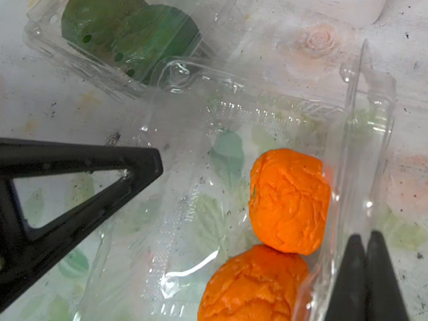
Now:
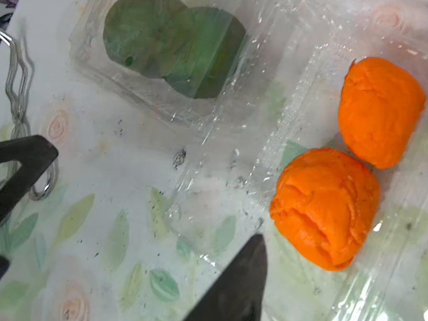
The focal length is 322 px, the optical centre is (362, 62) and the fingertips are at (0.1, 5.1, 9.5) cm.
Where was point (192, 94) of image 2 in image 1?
[140, 78]
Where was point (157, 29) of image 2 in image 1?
[118, 17]
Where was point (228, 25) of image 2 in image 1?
[185, 21]
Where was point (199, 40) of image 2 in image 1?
[157, 29]
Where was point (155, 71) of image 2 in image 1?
[109, 51]
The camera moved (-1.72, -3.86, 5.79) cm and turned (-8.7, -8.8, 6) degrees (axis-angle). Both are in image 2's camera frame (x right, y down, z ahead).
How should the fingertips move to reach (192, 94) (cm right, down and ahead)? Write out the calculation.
In image 1: (140, 78)
Lens distortion: small
Without the rotation = (140, 78) rotated by (8.7, 8.8, -6) degrees = (207, 48)
Parallax in y = 48 - 94 = -46 px
Pixels from centre = 48 - 62 = -14 px
Depth = (focal length · move down - pixels from centre · move ahead) / parallax = (322 · (-3.86) - (-14) · 5.79) / (-46) = (-1242.92 - (-81.06)) / (-46) = -1161.86 / (-46) = 25.3 cm
Right of the camera ≈ -13.5 cm
Down from the camera ≈ 2.3 cm
From the fingertips = (right, down, depth) - fingertips = (-13.5, 2.3, 25.3) - (0.1, 5.1, 9.5) = (-13.6, -2.8, 15.8) cm
If I closed now, would that point be between the fingertips? no
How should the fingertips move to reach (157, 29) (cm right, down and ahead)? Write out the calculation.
In image 1: (118, 17)
Lens distortion: small
Without the rotation = (118, 17) rotated by (8.7, 8.8, -6) degrees = (178, -5)
Parallax in y = -5 - 29 = -34 px
Pixels from centre = -5 - 62 = -67 px
Depth = (focal length · move down - pixels from centre · move ahead) / parallax = (322 · (-3.86) - (-67) · 5.79) / (-34) = (-1242.92 - (-387.93)) / (-34) = -854.99 / (-34) = 25.1 cm
Right of the camera ≈ -16.0 cm
Down from the camera ≈ -2.4 cm
From the fingertips = (right, down, depth) - fingertips = (-16.0, -2.4, 25.1) - (0.1, 5.1, 9.5) = (-16.1, -7.5, 15.6) cm
If I closed now, would that point be between the fingertips? no
